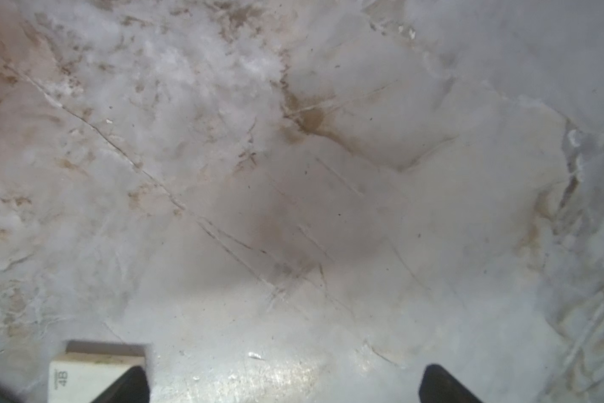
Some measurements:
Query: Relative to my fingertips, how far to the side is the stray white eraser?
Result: 0.10 meters to the left
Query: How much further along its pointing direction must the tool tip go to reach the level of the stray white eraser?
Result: 0.03 meters
